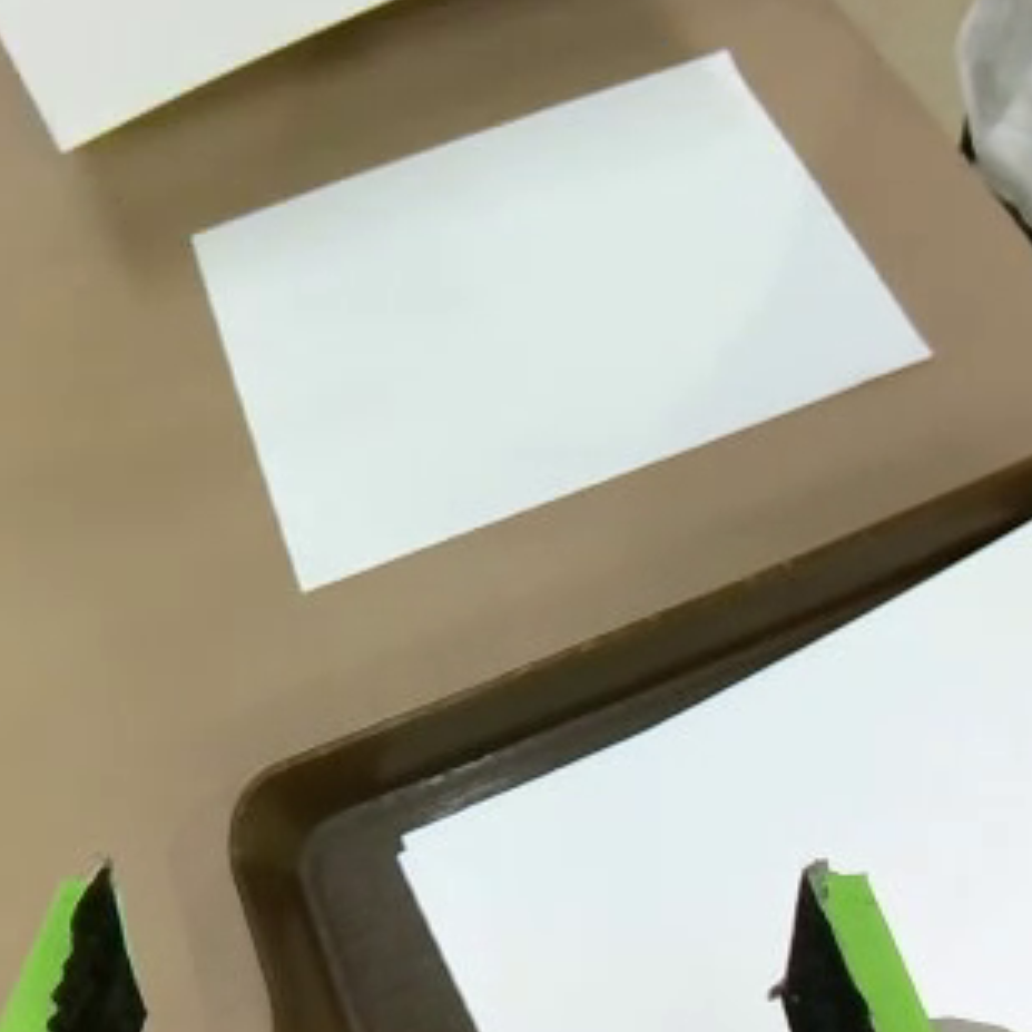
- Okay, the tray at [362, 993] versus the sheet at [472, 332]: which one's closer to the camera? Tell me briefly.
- The tray is the nearer one.
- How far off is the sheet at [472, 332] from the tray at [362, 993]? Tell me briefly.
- About 29.1 cm apart.
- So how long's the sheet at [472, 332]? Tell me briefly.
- Around 29.5 cm long.
